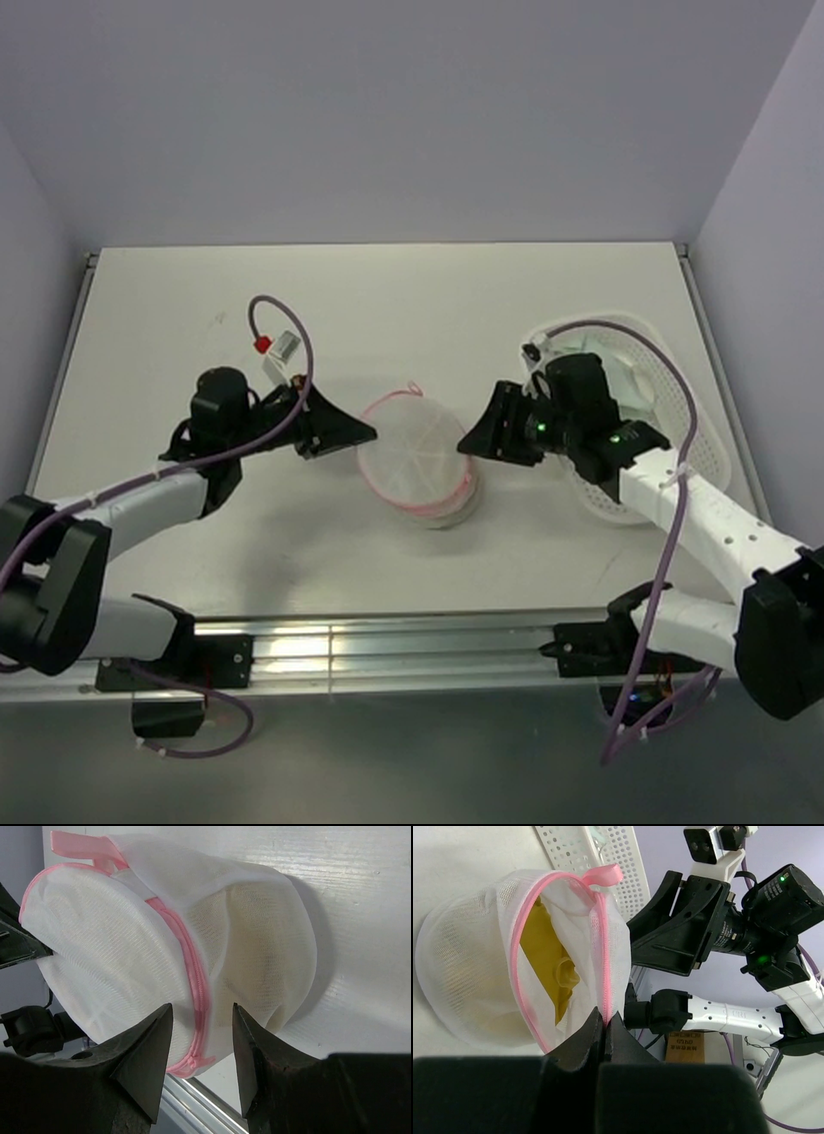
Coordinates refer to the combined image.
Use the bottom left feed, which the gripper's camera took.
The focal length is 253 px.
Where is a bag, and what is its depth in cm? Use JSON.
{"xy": [154, 948], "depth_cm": 13.6}
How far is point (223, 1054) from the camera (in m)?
0.175
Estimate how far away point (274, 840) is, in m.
0.230
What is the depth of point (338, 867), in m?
0.199
